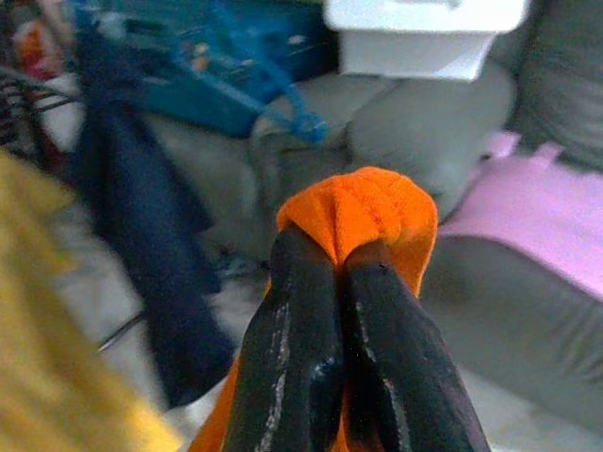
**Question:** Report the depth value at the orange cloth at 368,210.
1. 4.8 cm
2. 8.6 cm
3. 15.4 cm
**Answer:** 2. 8.6 cm

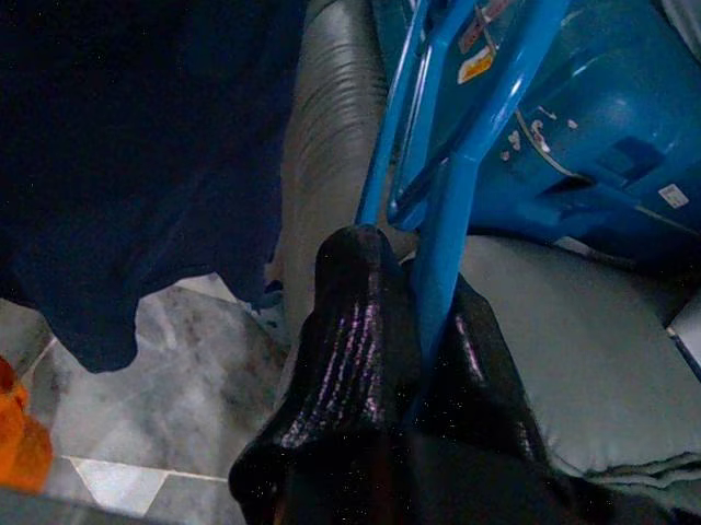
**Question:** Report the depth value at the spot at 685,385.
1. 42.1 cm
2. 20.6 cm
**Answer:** 1. 42.1 cm

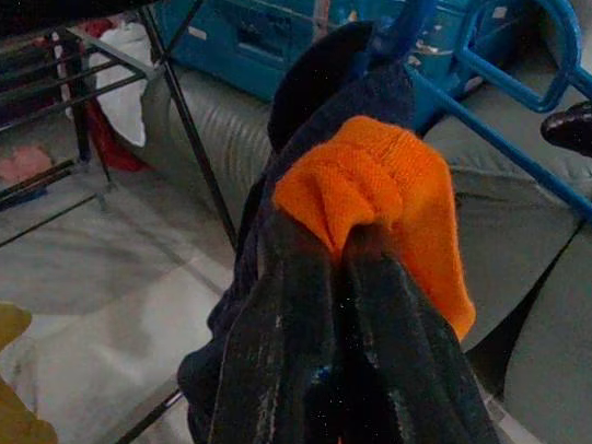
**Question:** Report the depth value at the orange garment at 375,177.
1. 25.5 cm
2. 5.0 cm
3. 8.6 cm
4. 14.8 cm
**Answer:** 3. 8.6 cm

